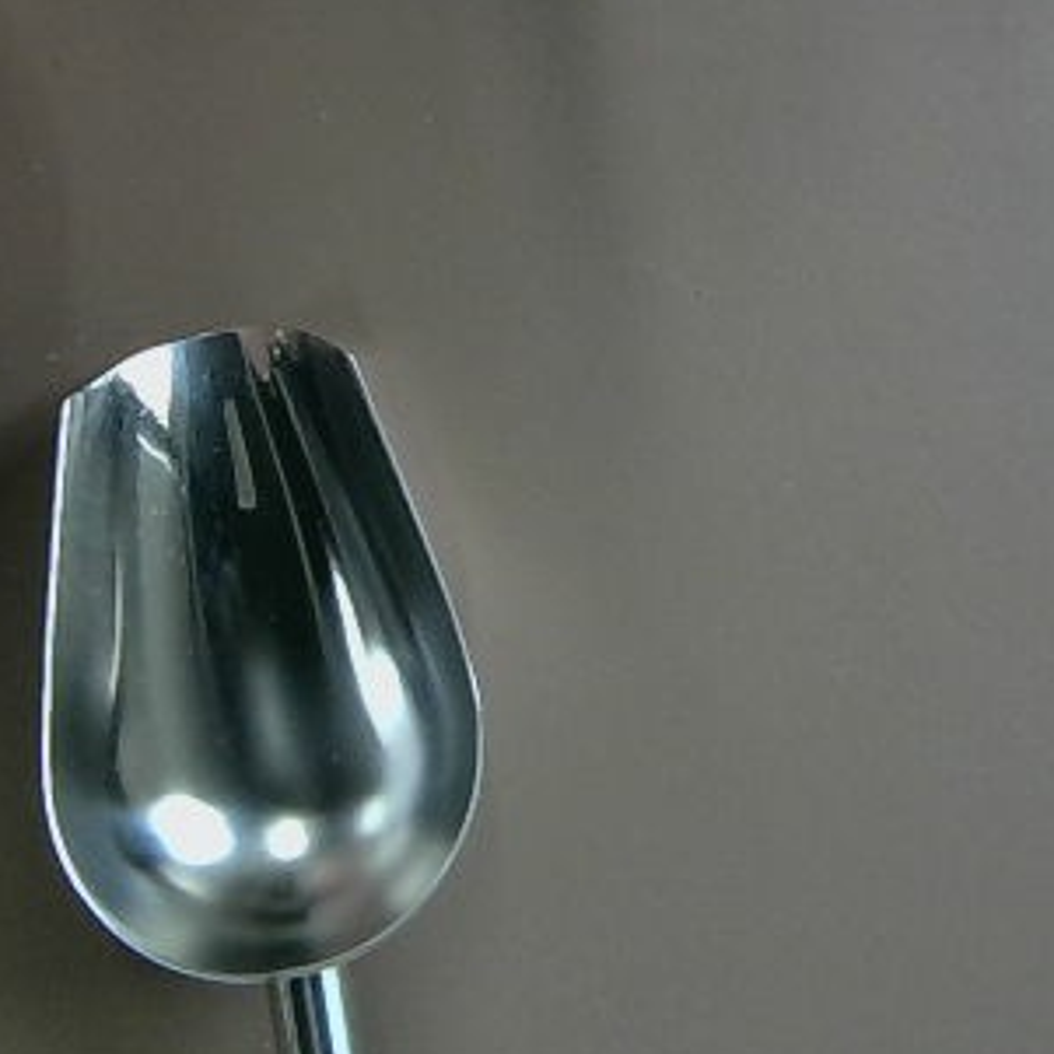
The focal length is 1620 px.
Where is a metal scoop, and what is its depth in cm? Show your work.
Position in the image: (264, 688)
Endpoints: (43, 758), (477, 758)
Apparent span = 477 - 43 = 434 px
True span ≈ 9.7 cm
Depth = focal length * true span / apparent span = 1620 * 9.7 / 434 = 36.2 cm
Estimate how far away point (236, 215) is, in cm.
40.3
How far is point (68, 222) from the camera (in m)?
0.401
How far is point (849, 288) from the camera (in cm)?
41.0
